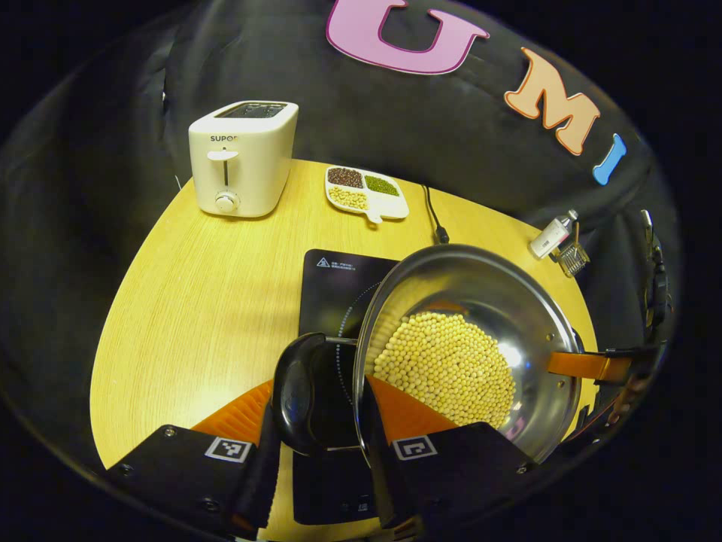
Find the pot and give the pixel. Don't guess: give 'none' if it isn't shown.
x=465, y=346
